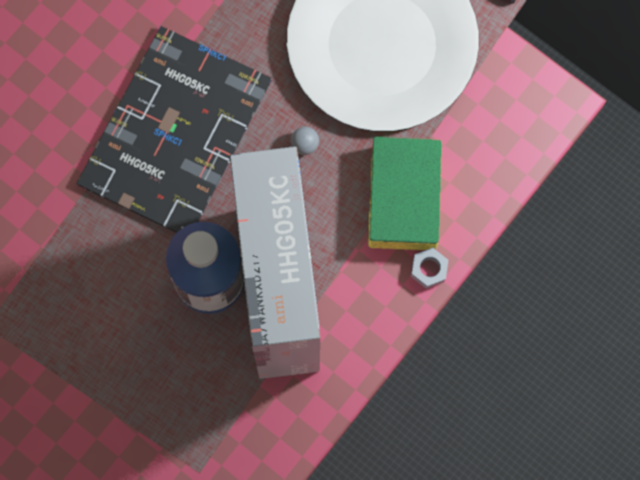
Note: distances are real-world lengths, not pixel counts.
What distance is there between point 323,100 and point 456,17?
6.22 inches

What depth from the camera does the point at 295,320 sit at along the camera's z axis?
1435 mm

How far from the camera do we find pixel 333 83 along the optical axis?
168.3cm

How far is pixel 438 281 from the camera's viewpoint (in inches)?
64.28

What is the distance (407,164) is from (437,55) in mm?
128

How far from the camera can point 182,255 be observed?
1.529 meters

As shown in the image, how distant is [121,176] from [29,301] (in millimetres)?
150

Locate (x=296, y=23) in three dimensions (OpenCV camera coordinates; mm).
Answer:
(-23, -214, 1685)

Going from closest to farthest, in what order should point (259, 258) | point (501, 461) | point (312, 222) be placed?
point (259, 258)
point (312, 222)
point (501, 461)

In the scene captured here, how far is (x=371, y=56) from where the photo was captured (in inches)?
66.68

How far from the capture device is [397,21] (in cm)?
170.2

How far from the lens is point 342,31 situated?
1.699 m

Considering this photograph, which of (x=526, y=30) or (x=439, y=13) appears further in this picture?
(x=526, y=30)

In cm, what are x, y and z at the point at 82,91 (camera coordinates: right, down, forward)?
(-23.5, -14.7, 168.9)

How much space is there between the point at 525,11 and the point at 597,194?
0.989ft

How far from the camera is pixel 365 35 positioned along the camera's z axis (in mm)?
1698

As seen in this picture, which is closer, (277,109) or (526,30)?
(277,109)
